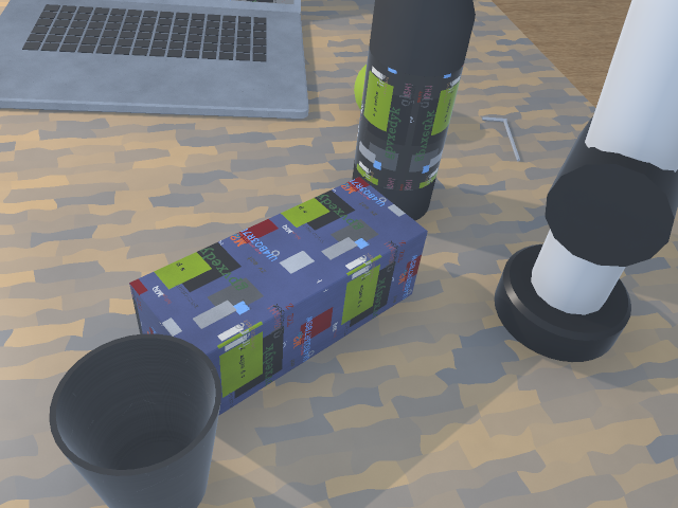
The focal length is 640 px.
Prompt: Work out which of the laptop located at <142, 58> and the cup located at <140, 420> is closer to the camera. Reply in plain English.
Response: The cup is closer to the camera.

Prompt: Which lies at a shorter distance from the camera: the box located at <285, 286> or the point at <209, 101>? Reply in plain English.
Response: The box located at <285, 286>, by the look of it.

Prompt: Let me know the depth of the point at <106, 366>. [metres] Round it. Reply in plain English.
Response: Estimated at 0.35 metres.

